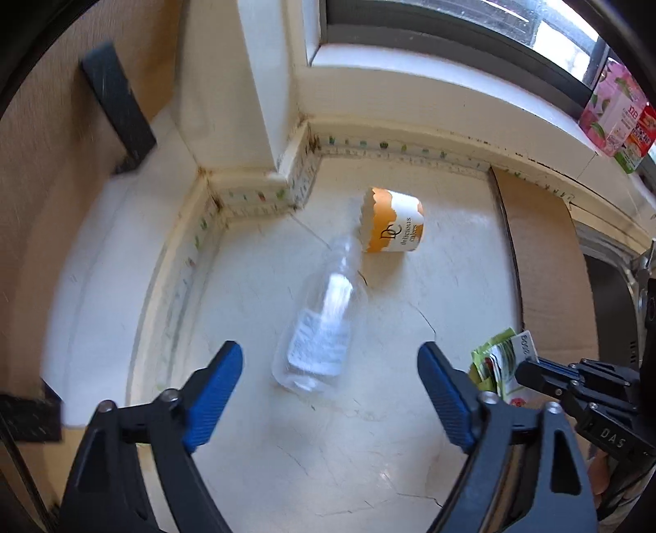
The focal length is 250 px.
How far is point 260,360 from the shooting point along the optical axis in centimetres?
18.2

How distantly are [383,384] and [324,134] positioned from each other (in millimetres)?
281

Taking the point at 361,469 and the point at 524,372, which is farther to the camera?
the point at 361,469

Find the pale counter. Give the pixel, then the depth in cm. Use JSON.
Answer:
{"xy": [369, 451], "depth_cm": 15.1}

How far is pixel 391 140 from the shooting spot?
0.27m

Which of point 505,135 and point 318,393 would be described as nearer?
point 318,393

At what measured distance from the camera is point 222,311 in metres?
0.20

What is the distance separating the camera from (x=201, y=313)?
19.8 cm

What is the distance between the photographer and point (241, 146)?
0.21 metres

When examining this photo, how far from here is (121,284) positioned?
15.3cm

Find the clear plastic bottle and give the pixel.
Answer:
[322,324]

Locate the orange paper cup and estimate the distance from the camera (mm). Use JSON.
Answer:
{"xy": [392, 226], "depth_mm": 175}

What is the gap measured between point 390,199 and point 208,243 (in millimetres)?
171

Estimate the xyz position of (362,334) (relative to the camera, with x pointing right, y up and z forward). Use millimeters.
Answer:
(27, -43, 187)

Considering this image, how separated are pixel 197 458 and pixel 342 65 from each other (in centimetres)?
40.7

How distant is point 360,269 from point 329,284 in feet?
0.09

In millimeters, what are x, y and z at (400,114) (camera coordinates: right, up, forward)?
(89, 197, 251)

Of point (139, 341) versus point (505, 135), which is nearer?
point (139, 341)

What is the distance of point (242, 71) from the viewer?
0.14 meters

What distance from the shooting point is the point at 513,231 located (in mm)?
206
